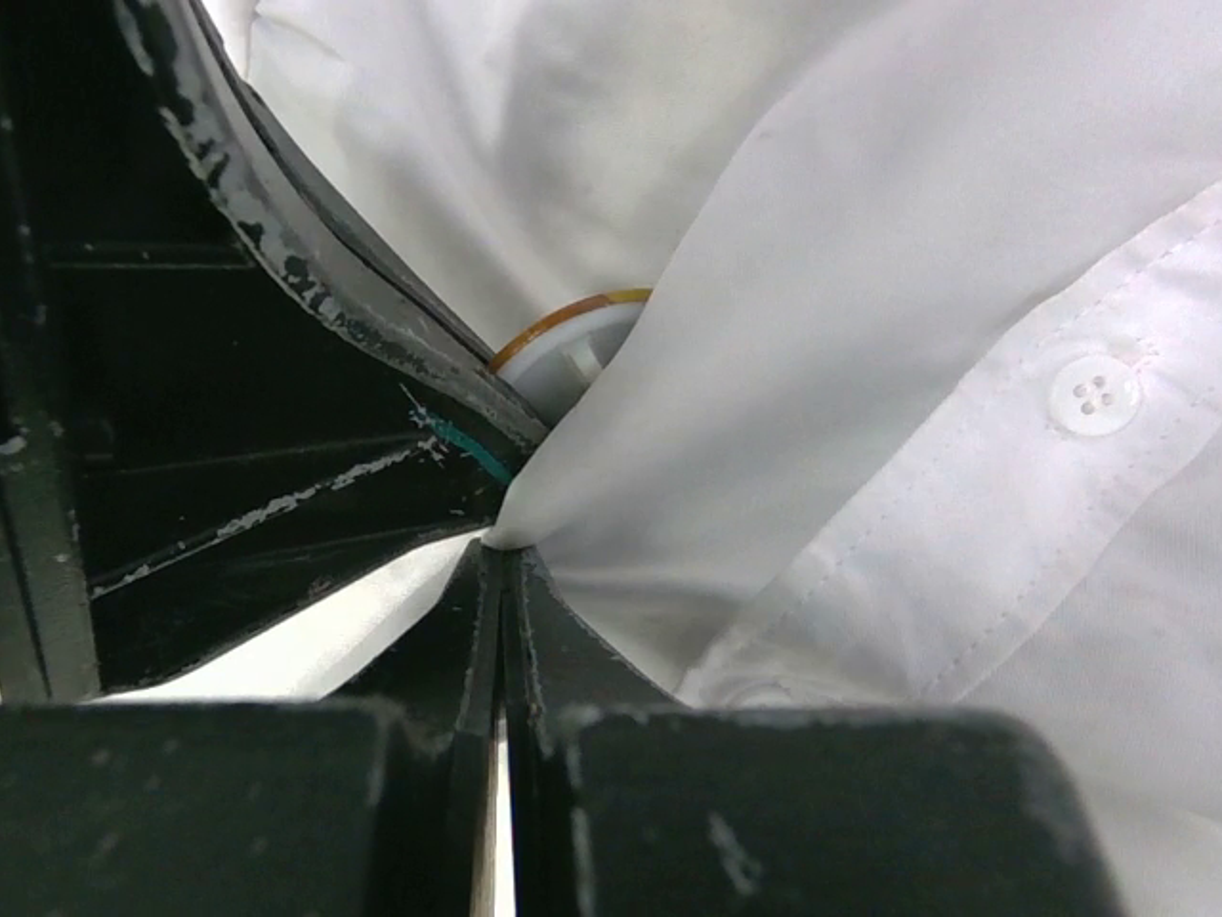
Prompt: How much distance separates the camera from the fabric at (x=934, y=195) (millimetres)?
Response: 134 mm

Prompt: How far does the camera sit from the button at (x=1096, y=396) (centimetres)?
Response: 13 cm

